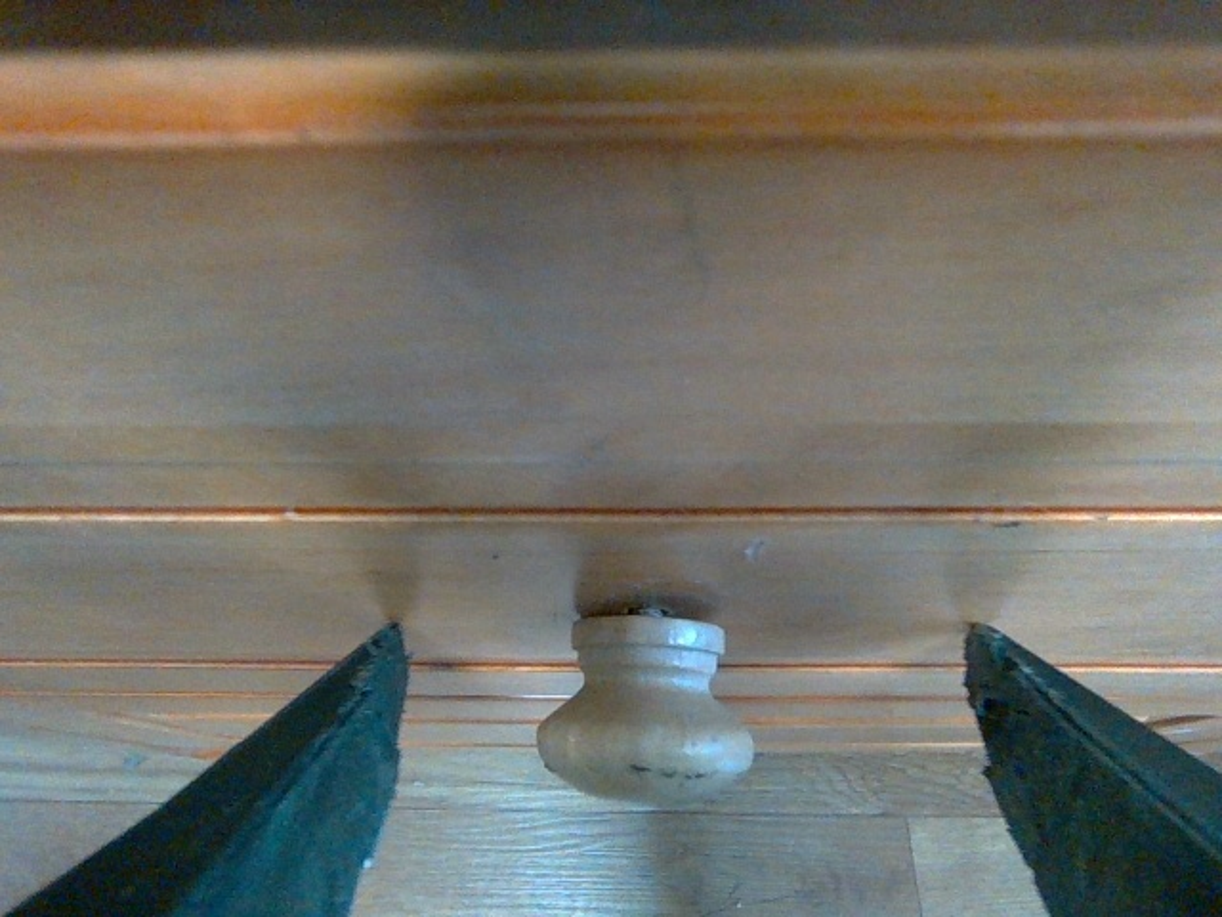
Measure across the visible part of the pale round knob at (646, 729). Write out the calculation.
Actual size ≈ 2.1 cm
Edge pixels: (646, 610), (646, 801)
Size in the image = 801 − 610 = 191 px
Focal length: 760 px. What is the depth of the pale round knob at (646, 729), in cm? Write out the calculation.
Depth = focal length × actual size ÷ size in the image = 760 × 2.1 ÷ 191 = 8.4 cm
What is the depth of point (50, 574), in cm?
8.5
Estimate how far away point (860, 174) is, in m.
0.03
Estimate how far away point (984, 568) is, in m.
0.08
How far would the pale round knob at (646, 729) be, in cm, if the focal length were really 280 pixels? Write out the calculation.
Depth = focal length × actual size ÷ size in the image = 280 × 2.1 ÷ 191 = 3.1 cm
